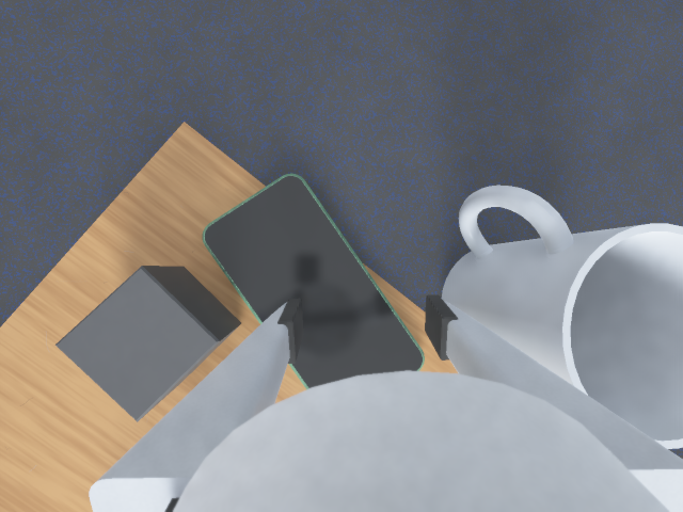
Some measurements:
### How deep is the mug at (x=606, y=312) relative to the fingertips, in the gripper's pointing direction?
About 16 mm

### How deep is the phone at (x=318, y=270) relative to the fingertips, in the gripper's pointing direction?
About 36 mm

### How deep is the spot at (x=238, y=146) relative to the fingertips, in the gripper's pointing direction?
About 60 mm

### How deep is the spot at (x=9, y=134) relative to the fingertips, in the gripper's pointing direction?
About 46 mm

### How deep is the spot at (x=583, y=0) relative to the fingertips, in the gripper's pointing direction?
About 120 mm

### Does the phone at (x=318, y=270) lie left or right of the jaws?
Left

